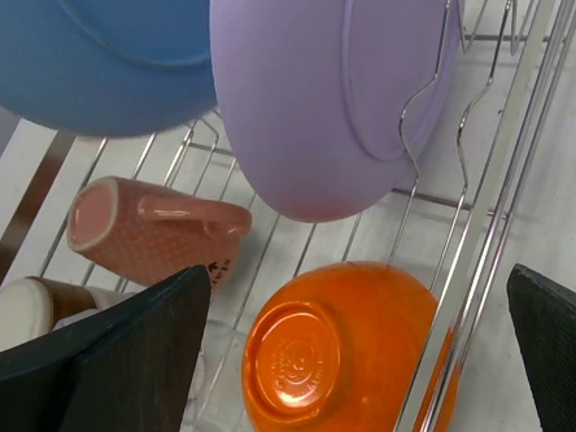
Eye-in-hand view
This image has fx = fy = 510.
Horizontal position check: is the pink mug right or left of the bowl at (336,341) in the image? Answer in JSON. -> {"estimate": "left"}
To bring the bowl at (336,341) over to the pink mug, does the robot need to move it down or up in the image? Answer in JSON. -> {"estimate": "up"}
